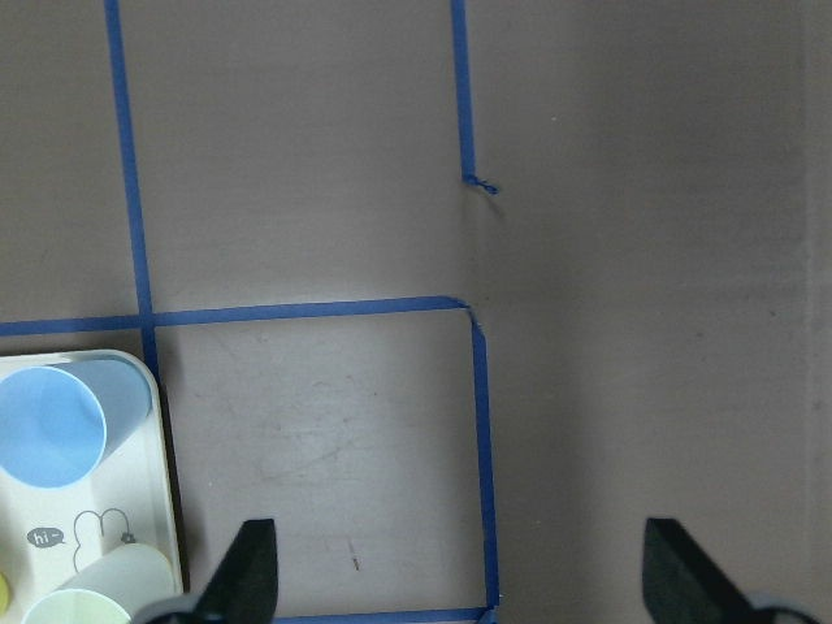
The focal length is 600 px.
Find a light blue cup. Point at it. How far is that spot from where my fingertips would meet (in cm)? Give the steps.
Where the fingertips would meet: pixel (466, 530), depth: about 16.0 cm
Light blue cup: pixel (68, 415), depth: about 42.7 cm
Forward = object depth - fingertip depth = 42.7 - 16.0 = 26.7 cm
Right of the fingertips: about -26.1 cm
Down from the fingertips: about 1.4 cm
Total distance = sqrt(forward^2 + right^2 + down^2) = sqrt(26.7^2 + (-26.1)^2 + 1.4^2) = 37.4 cm
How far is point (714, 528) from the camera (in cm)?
45.0
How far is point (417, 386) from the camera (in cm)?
44.1
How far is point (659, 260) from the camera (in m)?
0.431
